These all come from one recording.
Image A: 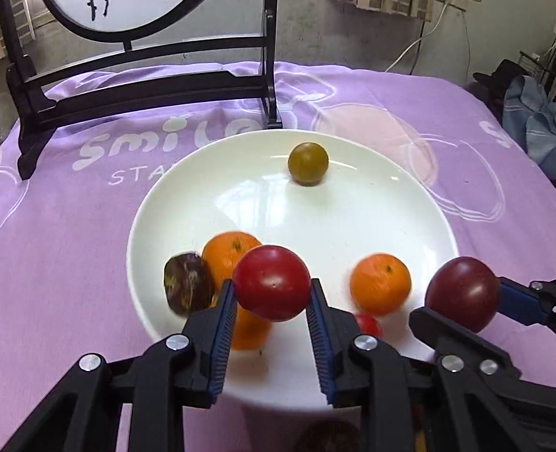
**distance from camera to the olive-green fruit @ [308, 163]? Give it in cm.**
26.2

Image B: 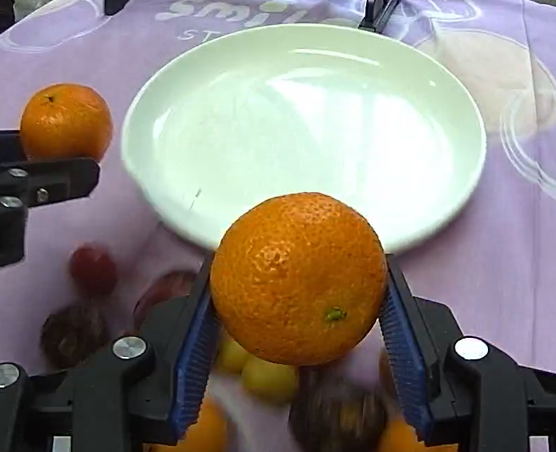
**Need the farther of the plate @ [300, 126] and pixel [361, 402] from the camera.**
plate @ [300, 126]

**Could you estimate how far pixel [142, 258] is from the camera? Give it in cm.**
26.5

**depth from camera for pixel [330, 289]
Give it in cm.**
9.6

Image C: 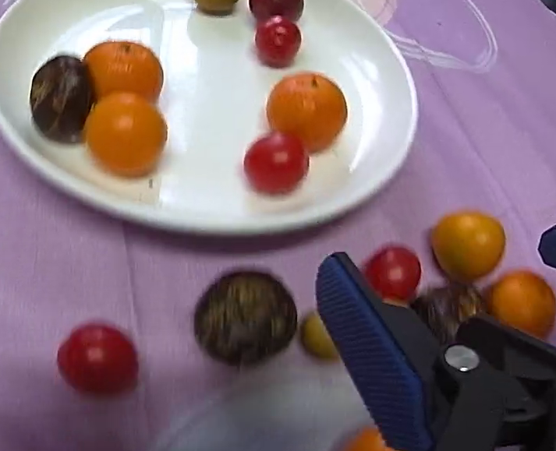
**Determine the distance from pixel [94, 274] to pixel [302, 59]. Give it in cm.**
20.0

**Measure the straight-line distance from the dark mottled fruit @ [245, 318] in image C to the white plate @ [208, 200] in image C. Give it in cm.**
6.9

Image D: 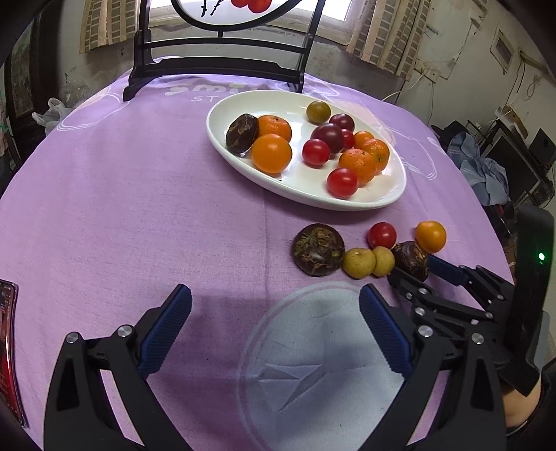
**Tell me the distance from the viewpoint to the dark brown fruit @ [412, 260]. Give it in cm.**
16.7

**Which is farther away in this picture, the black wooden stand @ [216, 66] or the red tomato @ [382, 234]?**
black wooden stand

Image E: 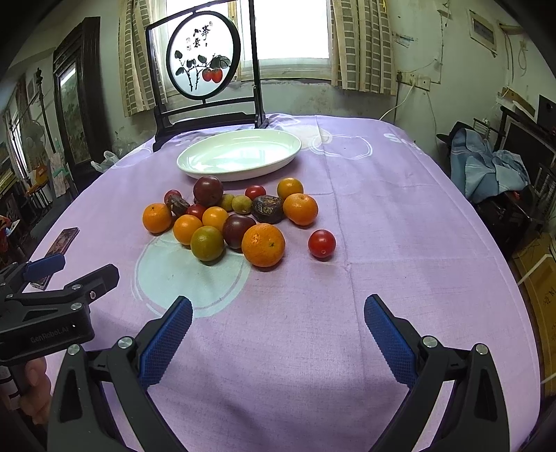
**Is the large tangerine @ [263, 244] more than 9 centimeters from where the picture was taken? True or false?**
true

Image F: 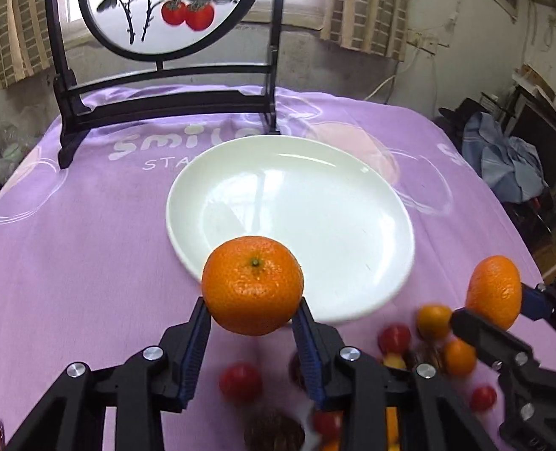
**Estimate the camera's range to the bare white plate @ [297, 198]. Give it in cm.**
30.5

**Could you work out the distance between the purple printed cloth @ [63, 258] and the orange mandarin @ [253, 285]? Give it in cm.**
24.3

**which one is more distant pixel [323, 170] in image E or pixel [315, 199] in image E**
pixel [323, 170] in image E

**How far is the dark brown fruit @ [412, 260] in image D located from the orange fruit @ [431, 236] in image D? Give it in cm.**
5.7

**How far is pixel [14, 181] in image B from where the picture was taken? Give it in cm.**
12.8

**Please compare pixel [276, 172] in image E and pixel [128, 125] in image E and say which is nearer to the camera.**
pixel [276, 172] in image E

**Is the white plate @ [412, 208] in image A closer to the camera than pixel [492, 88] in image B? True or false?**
true

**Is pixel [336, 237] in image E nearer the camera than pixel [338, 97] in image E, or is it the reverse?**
pixel [336, 237] in image E

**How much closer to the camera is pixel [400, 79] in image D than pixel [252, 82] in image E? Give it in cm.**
19.7

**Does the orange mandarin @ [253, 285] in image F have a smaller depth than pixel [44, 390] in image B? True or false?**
false

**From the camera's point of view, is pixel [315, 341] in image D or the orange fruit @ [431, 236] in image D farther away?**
orange fruit @ [431, 236] in image D

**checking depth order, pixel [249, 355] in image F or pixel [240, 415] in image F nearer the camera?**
pixel [240, 415] in image F

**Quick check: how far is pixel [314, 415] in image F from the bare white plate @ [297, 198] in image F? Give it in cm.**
22.8

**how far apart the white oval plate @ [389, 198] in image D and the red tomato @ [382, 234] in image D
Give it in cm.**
4.0

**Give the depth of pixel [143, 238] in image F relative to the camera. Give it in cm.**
24.1

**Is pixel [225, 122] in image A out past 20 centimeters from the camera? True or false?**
true

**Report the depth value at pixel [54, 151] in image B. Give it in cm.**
17.0

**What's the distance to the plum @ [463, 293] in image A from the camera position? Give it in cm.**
10.7

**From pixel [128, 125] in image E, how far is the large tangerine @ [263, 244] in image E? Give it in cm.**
170.3

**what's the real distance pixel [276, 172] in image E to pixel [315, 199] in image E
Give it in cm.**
12.4

